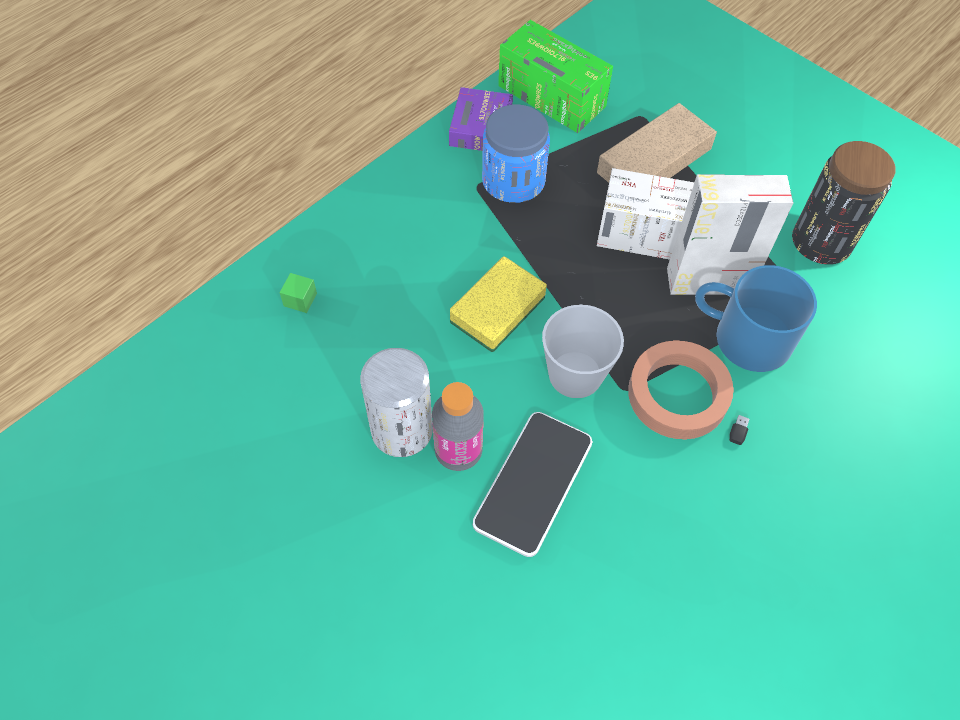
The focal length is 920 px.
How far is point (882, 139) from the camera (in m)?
1.210
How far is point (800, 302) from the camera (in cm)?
101.1
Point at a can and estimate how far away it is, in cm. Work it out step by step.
Position in the image: (397, 401)
Edge pixels: (365, 405), (430, 399)
Size in pixels = √((430 − 365)² + (405 − 399)²) = 65 px
True size ≈ 6.2 cm
Depth = focal length × true size ÷ size in pixels = 920 × 6.2 ÷ 65 = 87.8 cm
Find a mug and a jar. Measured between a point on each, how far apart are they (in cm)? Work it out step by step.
Mug: at (767, 307), depth ≈ 106.0 cm
Jar: at (843, 202), depth ≈ 100.8 cm
Gap across the image ≈ 13.1 cm
Depth gap = 106.0 − 100.8 = 5.2 cm
Total distance = √(gap across the image² + depth gap²) = √(13.1² + 5.2²) = 14.1 cm
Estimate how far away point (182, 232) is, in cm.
214.7
